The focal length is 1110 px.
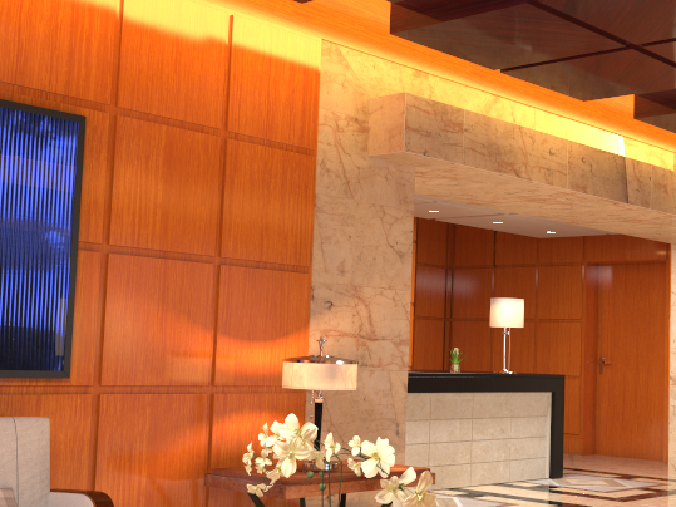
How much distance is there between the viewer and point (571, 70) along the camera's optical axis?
7467 millimetres

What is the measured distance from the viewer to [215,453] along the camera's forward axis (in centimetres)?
694

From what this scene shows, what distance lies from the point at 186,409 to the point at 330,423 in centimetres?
126

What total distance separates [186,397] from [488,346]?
33.4ft

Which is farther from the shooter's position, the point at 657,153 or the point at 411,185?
the point at 657,153

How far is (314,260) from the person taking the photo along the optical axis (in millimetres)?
7635

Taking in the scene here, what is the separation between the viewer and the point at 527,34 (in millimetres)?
6679

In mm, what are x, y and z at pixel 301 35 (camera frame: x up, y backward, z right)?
(1478, -7596, -243)

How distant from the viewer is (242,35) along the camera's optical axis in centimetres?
721

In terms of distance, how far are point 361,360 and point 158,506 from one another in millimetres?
1914

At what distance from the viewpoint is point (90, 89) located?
21.1 ft

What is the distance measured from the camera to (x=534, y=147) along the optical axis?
887 centimetres

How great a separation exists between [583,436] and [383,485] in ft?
40.0

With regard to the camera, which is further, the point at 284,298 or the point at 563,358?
the point at 563,358

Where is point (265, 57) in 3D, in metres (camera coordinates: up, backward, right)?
(1.28, -7.33, -0.47)

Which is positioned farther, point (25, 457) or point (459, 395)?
point (459, 395)

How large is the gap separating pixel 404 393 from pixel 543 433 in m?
4.38

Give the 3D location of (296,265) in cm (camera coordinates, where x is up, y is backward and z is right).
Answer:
(-8, -749, -27)

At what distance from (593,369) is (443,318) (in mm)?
2634

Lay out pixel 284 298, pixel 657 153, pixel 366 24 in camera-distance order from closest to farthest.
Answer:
pixel 284 298
pixel 366 24
pixel 657 153

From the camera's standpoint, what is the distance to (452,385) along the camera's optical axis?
430 inches

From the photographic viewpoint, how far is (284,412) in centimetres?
734

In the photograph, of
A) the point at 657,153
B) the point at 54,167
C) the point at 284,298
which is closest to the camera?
the point at 54,167
